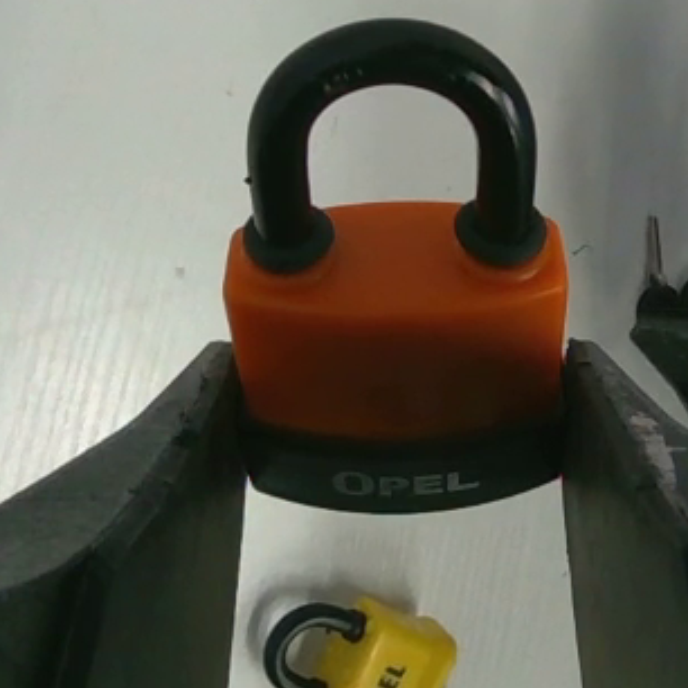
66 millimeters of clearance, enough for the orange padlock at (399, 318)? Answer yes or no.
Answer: Yes
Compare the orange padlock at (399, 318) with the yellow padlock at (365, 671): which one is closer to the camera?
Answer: The orange padlock is closer to the camera.
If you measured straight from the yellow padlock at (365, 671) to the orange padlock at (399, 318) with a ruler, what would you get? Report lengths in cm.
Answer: Best guess: 24.8 centimeters.
